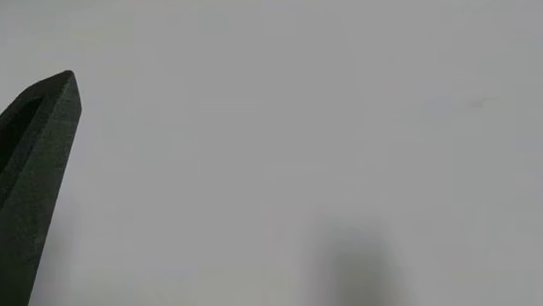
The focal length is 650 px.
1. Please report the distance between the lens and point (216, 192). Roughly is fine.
It's 22 centimetres away.
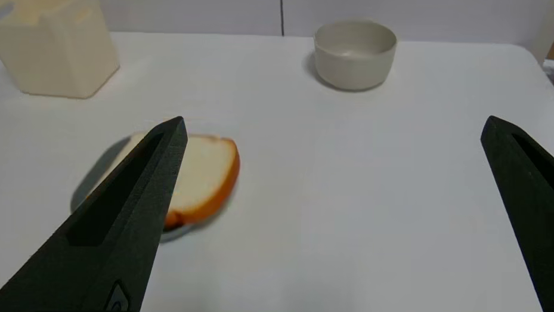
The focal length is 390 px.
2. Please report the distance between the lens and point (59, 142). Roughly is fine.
It's 48 centimetres away.
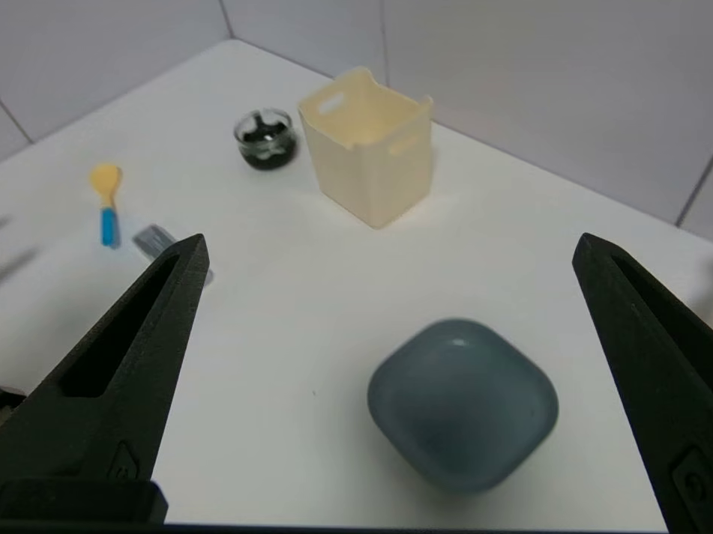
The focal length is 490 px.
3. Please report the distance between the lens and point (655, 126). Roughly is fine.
It's 46 centimetres away.
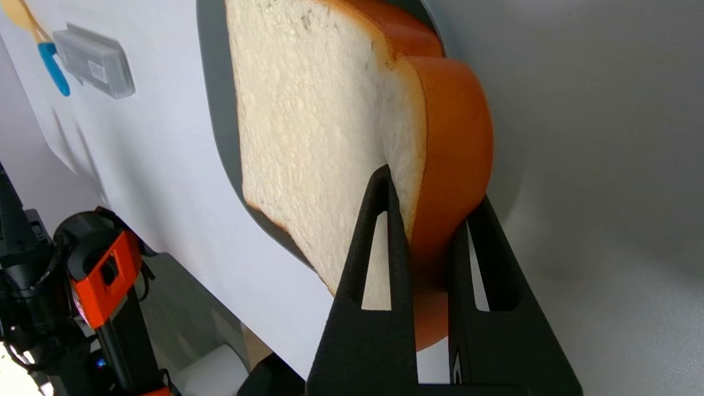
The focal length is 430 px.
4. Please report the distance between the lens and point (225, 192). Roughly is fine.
It's 29 centimetres away.
